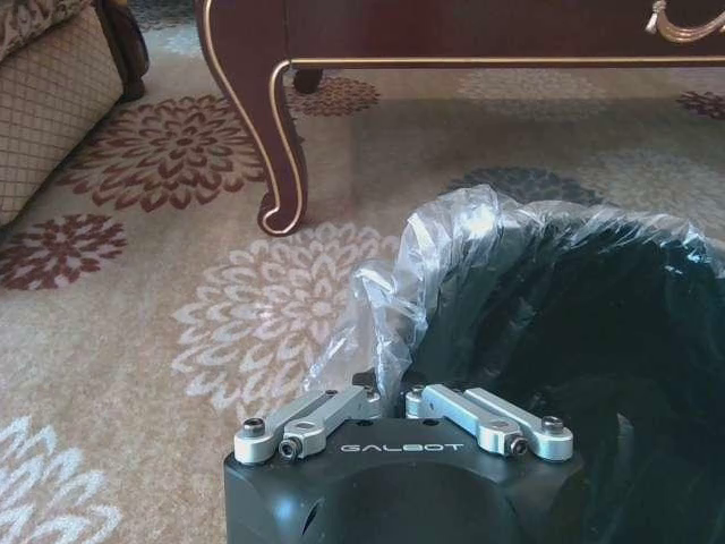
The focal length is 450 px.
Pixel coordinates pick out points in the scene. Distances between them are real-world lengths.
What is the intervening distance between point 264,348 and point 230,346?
5.1 centimetres

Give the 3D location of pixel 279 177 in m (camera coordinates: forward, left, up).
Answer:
(0.767, 0.147, 0.173)

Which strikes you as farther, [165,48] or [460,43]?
[165,48]

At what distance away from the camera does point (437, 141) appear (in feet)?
3.71

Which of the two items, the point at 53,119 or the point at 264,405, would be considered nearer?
the point at 264,405

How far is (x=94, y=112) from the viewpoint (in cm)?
107.0

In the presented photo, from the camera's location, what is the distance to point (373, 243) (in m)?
0.83

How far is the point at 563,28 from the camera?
0.62 meters

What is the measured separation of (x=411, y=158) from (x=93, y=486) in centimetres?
87.7

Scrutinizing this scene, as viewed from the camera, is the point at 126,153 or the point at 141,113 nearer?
the point at 126,153

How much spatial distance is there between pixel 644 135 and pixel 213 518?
1.29 metres

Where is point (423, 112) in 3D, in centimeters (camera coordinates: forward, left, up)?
(125.6, -16.4, 46.6)

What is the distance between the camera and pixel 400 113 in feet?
4.10

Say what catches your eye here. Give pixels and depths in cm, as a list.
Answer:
- curved table leg [266, 126]: 70.1 cm

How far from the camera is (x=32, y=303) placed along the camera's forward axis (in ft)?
2.35

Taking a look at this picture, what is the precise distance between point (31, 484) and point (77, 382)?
0.450ft

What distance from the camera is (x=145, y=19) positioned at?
6.269ft

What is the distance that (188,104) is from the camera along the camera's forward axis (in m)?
1.28
